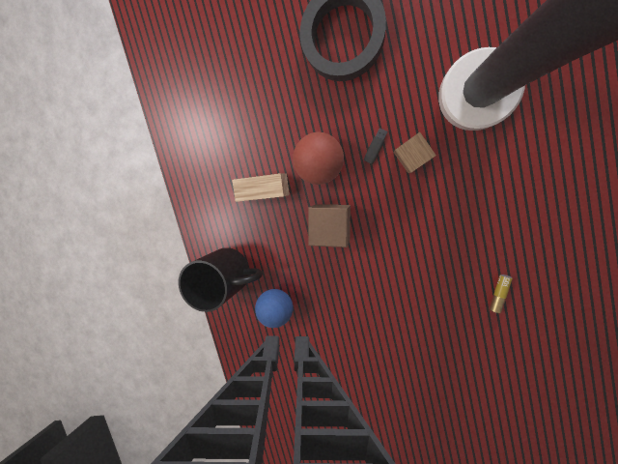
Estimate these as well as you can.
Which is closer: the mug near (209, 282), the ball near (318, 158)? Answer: Of the ball near (318, 158) and the mug near (209, 282), the one nearer the lens is the ball.
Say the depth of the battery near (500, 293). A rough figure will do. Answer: In camera coordinates, the battery near (500, 293) has a depth of 39 cm.
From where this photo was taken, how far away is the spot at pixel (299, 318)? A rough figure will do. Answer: From the lens, the spot at pixel (299, 318) is about 48 cm away.
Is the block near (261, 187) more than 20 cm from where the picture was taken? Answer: Yes.
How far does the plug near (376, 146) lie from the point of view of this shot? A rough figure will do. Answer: From the viewpoint of this photo, the plug near (376, 146) is 40 cm away.
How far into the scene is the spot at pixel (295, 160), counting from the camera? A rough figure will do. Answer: The camera is separated from the spot at pixel (295, 160) by 38 cm.
